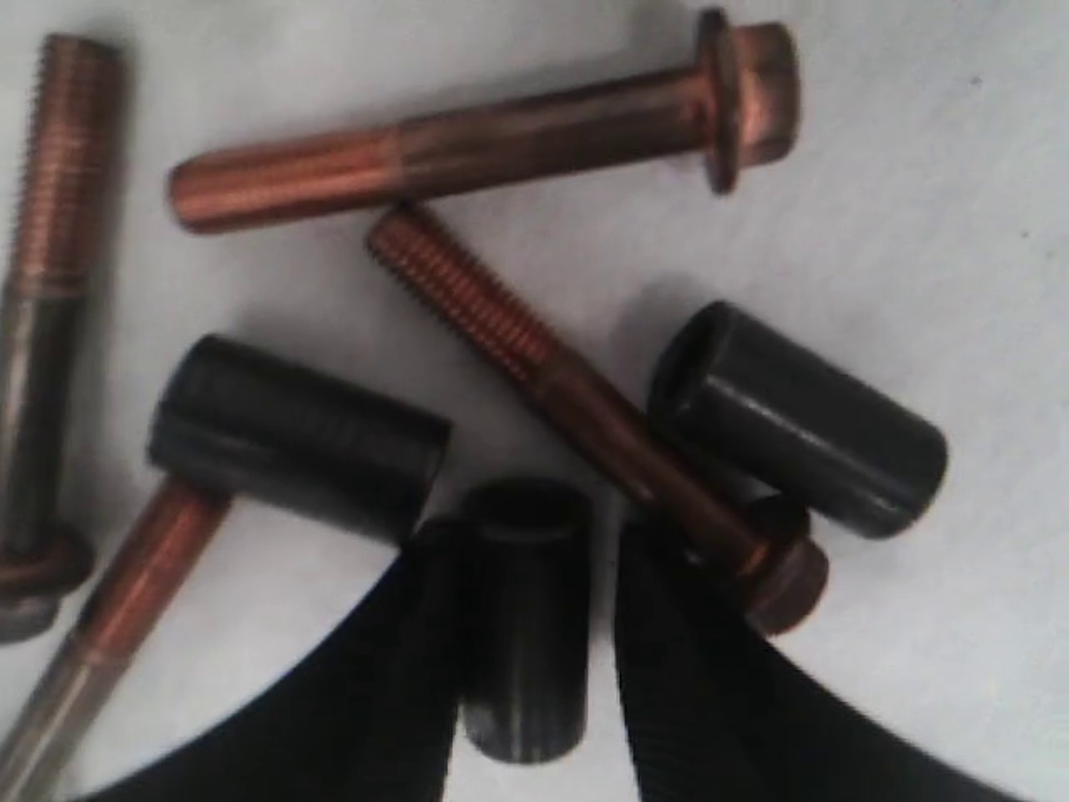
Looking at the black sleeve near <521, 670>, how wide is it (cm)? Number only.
1.5

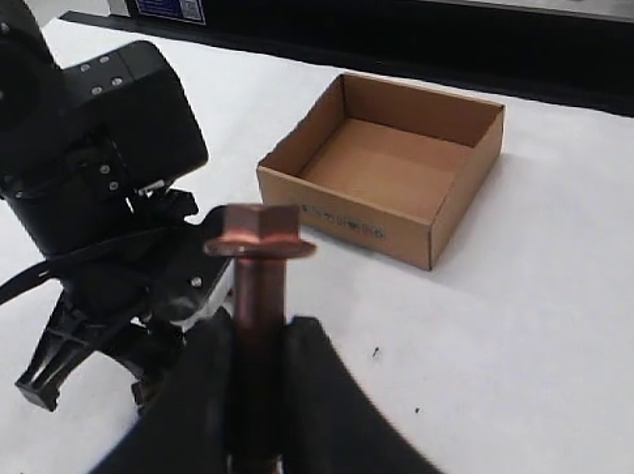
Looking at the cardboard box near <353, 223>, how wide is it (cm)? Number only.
16.3

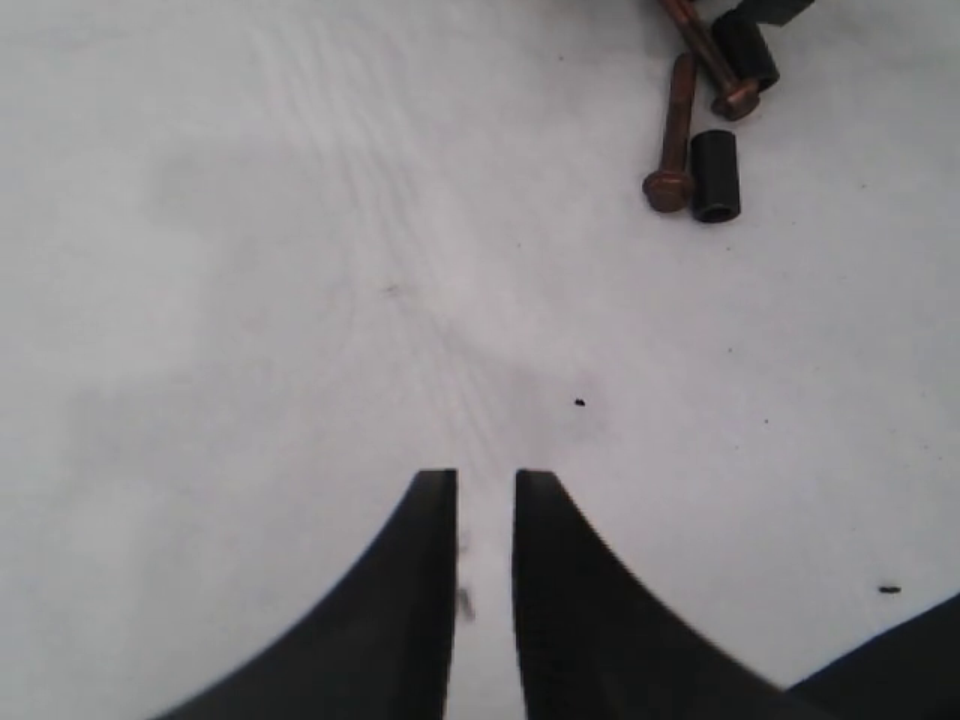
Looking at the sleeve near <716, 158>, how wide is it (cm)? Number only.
1.8

